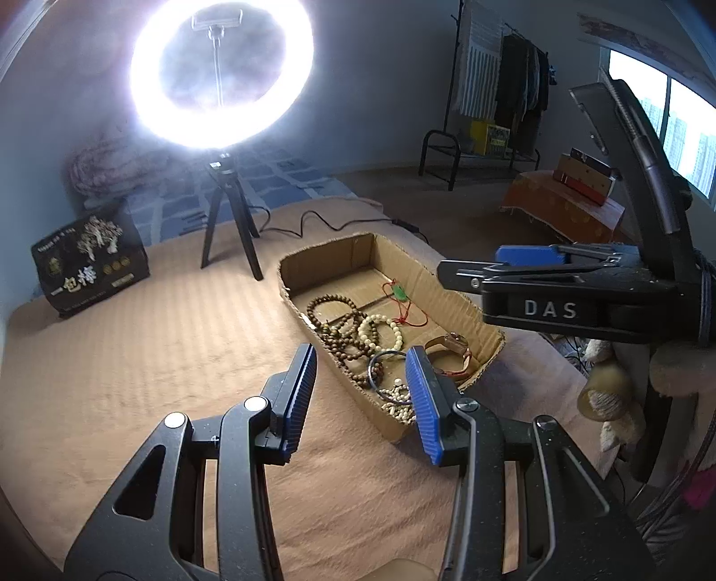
Q1. I'm wondering how far pixel 383,265 is from pixel 531,305. Use millimetres. A rough figure will do.
A1. 339

Q2. Can you see whether pixel 163,352 or pixel 383,265 is farther from the camera?
A2. pixel 383,265

Q3. Work out how far pixel 234,356 is from the camera's viewpoint. Use millimetres. A rough figure will do.
A3. 304

Q4. What depth does the camera see pixel 571,313 at, in millimetres? A rough figure will do.
A4. 78

Q5. what is distance of pixel 372,334 to the camera
Use millimetres. A rough figure will do.
A5. 339

Q6. Pixel 479,345 or pixel 531,305, farther from camera?
A6. pixel 479,345

